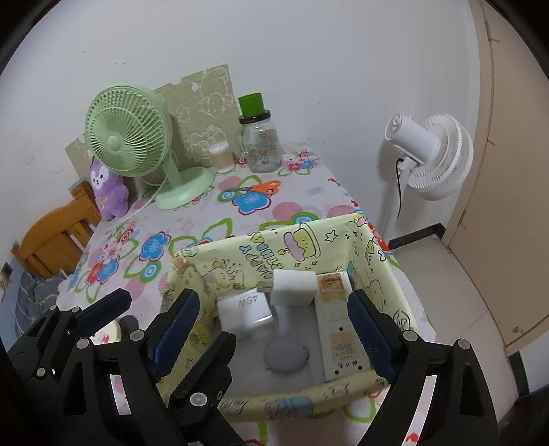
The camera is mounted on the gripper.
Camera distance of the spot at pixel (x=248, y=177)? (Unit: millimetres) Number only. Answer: 488
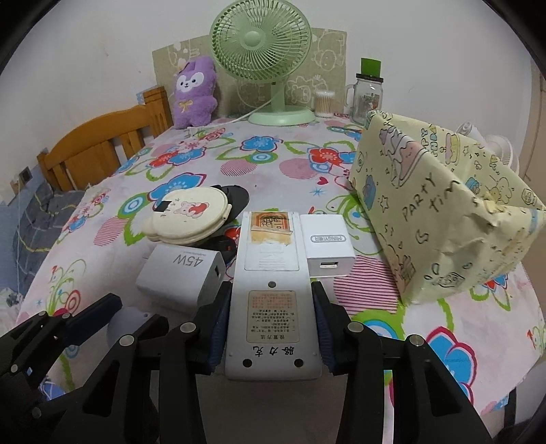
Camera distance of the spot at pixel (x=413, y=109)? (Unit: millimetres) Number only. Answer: 494
